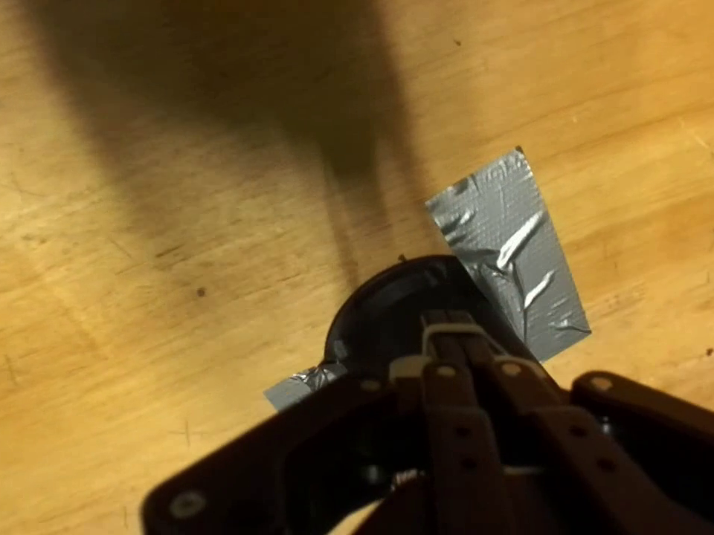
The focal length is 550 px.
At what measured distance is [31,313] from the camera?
228 millimetres

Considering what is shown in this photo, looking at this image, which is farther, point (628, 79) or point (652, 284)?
point (652, 284)

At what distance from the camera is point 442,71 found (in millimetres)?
215

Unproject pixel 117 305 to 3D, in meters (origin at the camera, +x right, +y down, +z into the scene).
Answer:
(-0.104, 0.017, 0.235)

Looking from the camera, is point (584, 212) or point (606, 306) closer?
point (584, 212)

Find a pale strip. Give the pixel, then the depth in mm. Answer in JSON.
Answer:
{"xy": [454, 327], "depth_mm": 154}

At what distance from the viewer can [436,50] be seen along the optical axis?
0.21m

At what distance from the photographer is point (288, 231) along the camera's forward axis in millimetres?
235

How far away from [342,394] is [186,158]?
133 millimetres

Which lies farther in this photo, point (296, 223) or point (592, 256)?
point (592, 256)

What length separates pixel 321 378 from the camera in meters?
0.28

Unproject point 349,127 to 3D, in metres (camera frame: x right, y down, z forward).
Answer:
(-0.003, -0.056, 0.218)

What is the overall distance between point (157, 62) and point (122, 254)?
7.9cm

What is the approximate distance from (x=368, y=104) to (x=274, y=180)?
0.05m

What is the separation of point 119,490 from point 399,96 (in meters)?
0.25

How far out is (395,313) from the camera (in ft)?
0.81

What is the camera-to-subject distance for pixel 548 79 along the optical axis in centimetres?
22.6

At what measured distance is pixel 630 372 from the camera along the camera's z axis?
0.33 meters
